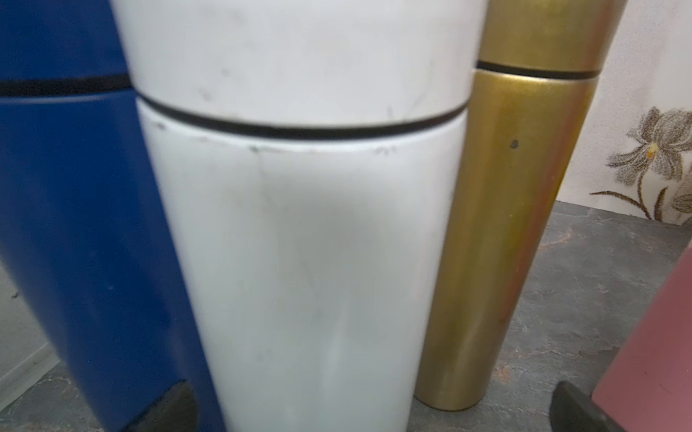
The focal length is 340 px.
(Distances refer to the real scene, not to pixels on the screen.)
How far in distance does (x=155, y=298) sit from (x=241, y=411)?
3.7cm

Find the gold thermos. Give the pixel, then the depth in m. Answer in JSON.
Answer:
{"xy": [514, 221], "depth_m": 0.137}

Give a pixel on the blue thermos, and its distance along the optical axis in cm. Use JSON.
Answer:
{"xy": [35, 170], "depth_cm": 7.7}

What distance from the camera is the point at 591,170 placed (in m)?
0.413

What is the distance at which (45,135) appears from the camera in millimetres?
73

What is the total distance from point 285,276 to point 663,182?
521mm

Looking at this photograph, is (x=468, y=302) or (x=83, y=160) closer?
(x=83, y=160)

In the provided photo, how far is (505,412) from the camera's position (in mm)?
201

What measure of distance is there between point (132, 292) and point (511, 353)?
230 millimetres

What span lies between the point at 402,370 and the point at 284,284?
4.4 centimetres

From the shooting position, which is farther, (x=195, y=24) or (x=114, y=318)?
(x=114, y=318)

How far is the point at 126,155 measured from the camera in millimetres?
79

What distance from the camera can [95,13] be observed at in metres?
0.067

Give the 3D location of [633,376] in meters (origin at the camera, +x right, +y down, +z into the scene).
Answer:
(0.156, 0.082, 0.176)

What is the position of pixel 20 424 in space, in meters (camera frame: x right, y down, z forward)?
(-0.179, 0.107, 0.211)

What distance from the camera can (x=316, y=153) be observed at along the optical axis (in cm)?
5.0

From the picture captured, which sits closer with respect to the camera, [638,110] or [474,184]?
[474,184]

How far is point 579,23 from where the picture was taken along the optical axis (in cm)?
9.8

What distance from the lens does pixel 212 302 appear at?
0.241 ft
